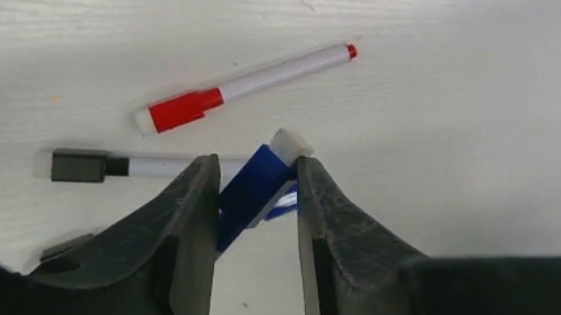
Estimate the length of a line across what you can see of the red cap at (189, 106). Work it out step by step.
Physical span ≈ 3.3 cm
Endpoints: (153, 119), (221, 96)
Span in pixels = √((221 - 153)² + (119 - 96)²) = 72 px
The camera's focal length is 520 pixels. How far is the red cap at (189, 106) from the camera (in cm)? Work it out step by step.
Distance from the camera = focal length · physical span / span in pixels = 520 · 3.3 / 72 = 23.8 cm
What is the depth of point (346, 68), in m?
0.263
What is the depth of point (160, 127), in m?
0.232
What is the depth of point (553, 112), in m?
0.297
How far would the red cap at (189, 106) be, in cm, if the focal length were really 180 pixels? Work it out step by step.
Distance from the camera = focal length · physical span / span in pixels = 180 · 3.3 / 72 = 8.2 cm
